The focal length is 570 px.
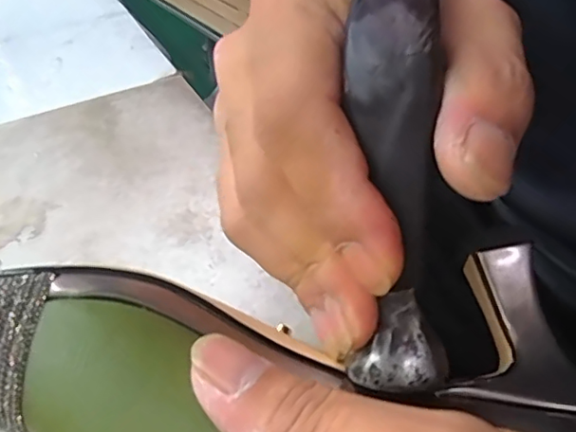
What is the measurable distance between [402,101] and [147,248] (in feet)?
0.51

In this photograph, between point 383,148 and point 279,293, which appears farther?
point 279,293

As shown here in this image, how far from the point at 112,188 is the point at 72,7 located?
0.674 ft

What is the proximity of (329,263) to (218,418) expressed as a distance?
5.0 cm

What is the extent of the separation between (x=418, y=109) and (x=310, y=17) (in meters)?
0.04

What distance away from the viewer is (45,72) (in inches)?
14.08

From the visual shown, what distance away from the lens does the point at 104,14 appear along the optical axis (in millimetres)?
406

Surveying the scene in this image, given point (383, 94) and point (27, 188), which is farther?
point (27, 188)

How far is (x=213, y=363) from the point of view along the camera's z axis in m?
0.14

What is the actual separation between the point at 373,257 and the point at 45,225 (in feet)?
0.61

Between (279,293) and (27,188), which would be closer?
(279,293)

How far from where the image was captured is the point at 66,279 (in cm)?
15.2

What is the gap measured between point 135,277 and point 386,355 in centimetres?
7.3

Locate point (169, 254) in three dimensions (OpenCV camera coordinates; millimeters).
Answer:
(-54, 17, 256)

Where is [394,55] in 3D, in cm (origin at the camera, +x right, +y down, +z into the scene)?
(2.5, -3.9, 14.2)

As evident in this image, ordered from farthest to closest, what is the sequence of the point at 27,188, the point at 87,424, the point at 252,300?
1. the point at 27,188
2. the point at 252,300
3. the point at 87,424

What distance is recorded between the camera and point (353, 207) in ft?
0.46

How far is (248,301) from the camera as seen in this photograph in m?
0.24

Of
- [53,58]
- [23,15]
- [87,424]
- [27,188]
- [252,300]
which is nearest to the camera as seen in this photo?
[87,424]

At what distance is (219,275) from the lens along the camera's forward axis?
24.9cm

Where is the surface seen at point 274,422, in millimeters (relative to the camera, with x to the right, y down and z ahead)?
(-3, 45, 126)

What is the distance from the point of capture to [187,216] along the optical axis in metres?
0.27

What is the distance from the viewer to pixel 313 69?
5.76 inches
